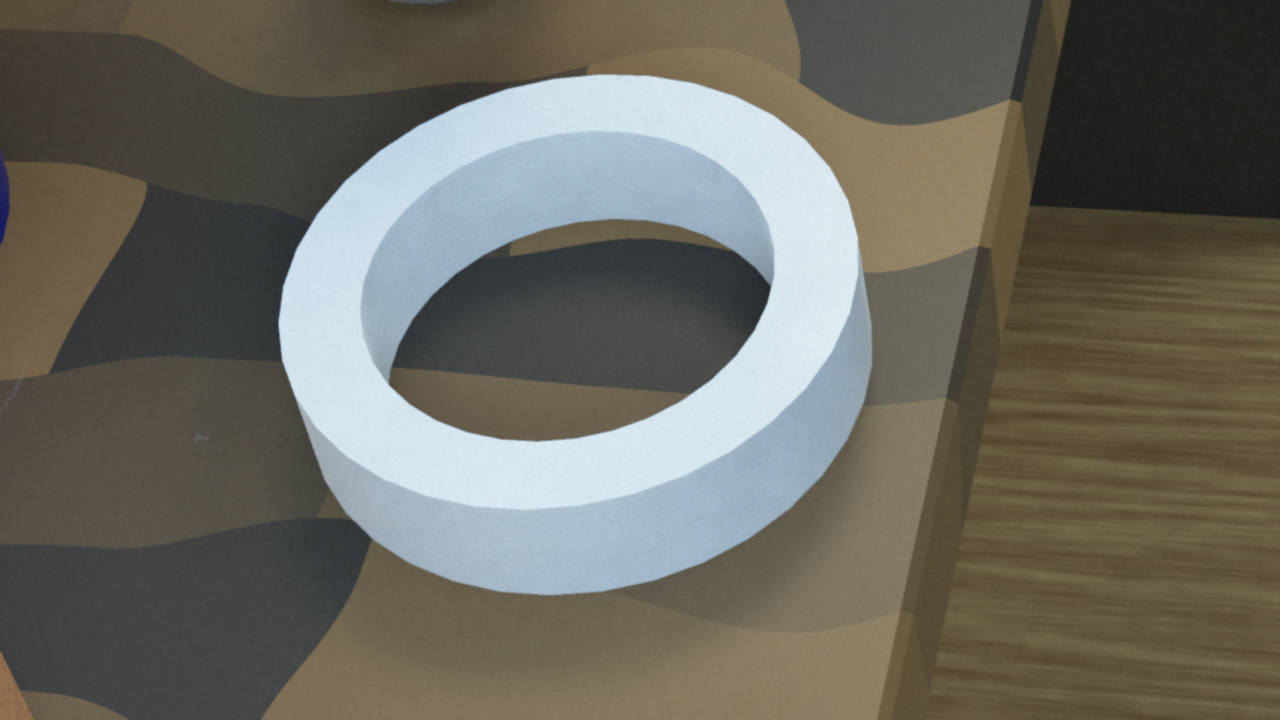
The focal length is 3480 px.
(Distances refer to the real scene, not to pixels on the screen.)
The vector from the spot at pixel (346, 322) to the spot at pixel (774, 145) has a length of 3.4 inches.
The spot at pixel (786, 306) has a depth from the camera of 24.2 inches.
From where the picture was taken, the spot at pixel (342, 9) is about 28.4 inches away.
The scene depth at the spot at pixel (346, 322) is 24.8 inches.
